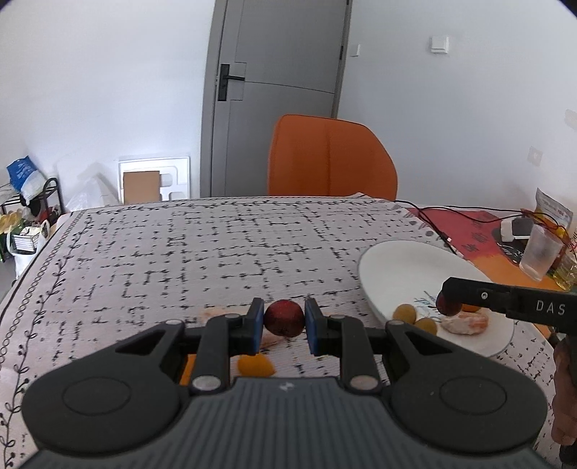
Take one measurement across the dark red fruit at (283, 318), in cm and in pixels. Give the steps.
Real size ≈ 1.8 cm
Edge pixels: (281, 336), (287, 299)
Size in the image = √((287 - 281)² + (336 - 299)²) = 37 px
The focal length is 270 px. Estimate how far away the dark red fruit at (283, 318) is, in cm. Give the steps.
Depth = focal length · real size / size in the image = 270 · 1.8 / 37 = 13.1 cm
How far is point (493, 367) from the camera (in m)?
0.053
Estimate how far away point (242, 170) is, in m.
1.657
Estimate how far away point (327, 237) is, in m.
0.394
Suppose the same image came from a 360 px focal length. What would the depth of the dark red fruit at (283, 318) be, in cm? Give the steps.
Depth = focal length · real size / size in the image = 360 · 1.8 / 37 = 17.5 cm
